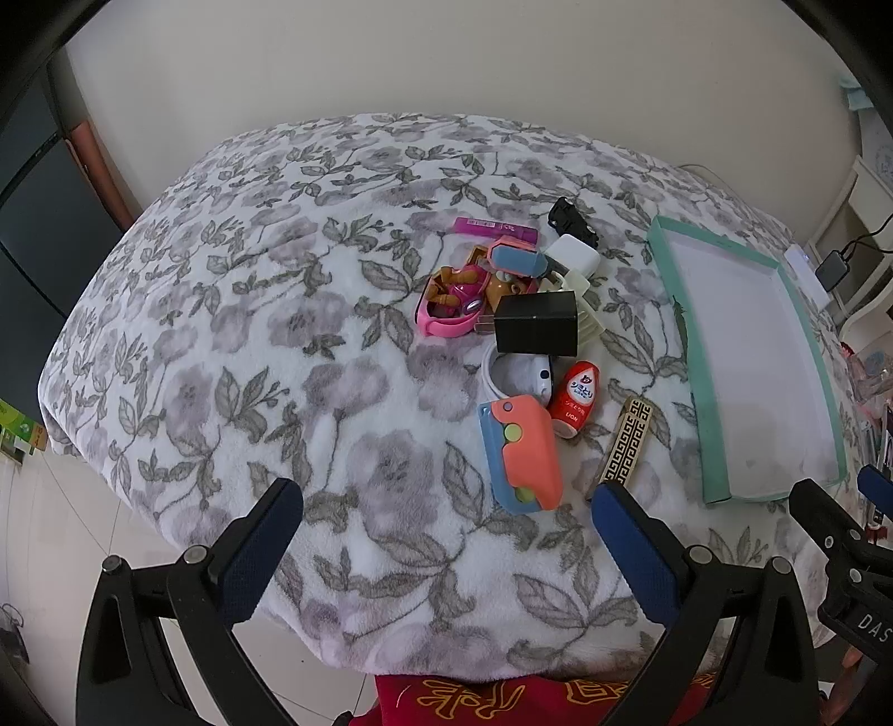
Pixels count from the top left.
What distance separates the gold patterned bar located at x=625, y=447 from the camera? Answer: 20 cm.
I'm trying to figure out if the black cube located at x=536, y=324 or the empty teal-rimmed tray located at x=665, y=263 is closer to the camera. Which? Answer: The black cube.
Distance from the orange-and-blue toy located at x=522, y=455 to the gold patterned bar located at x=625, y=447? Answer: 8 cm.
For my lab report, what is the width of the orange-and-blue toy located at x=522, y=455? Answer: 4 cm.
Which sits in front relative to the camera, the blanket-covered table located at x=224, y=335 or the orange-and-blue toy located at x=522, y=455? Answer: The orange-and-blue toy.
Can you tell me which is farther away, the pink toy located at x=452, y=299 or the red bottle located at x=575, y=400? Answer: The pink toy.
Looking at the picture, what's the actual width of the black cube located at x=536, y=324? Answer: 5 cm.
